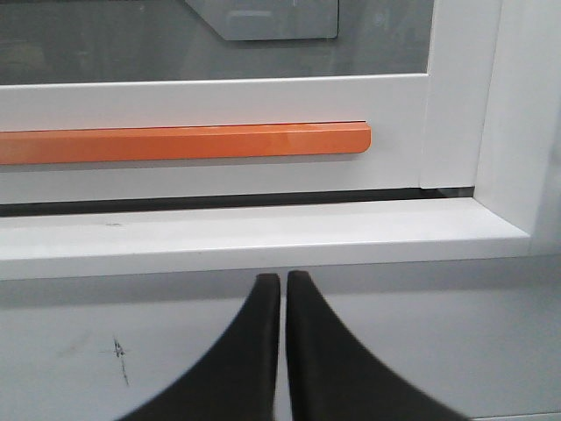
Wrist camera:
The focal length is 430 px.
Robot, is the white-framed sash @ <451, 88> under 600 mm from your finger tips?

Yes.

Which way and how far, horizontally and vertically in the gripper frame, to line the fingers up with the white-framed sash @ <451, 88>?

Right: 143 mm, up: 24 mm.

